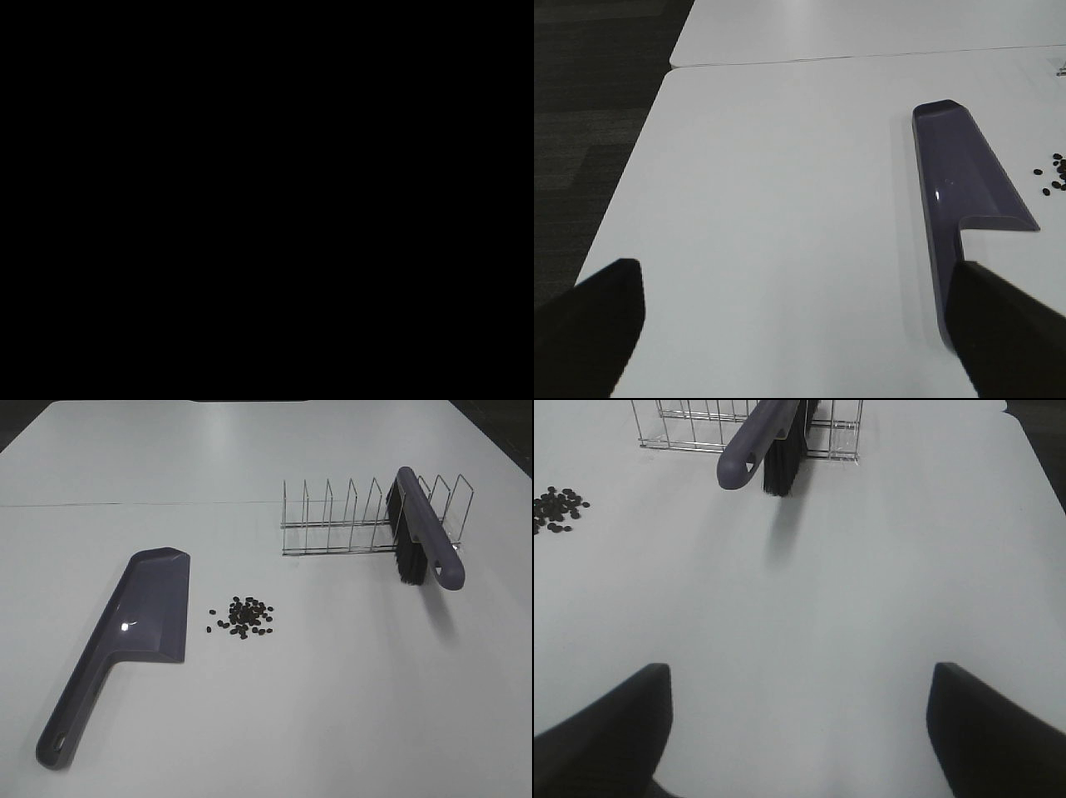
how far is the hand from the purple brush located at (771, 438) at the finger tips
Use centimeters. Roughly is fine. Reply in plain English.
The purple brush located at (771, 438) lies roughly 33 cm from the fingertips.
